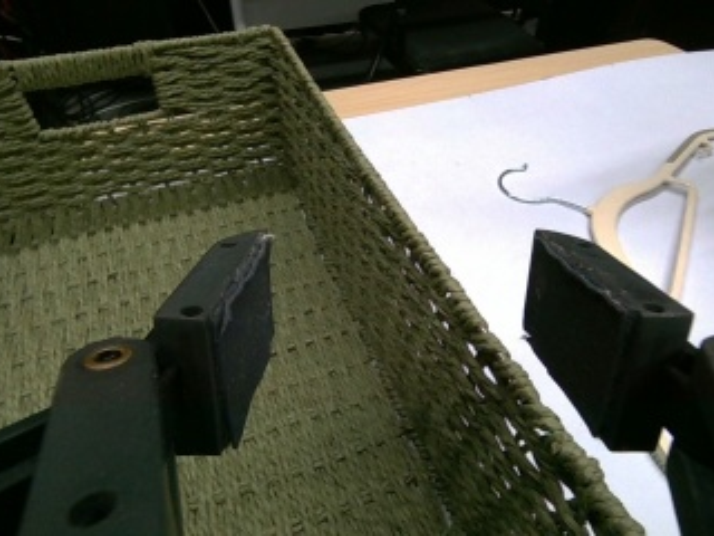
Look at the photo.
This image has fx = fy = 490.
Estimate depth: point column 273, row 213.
Approx. 37.9 cm.
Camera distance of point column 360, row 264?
Approx. 26.8 cm.
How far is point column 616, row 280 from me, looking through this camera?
Approx. 8.5 cm.
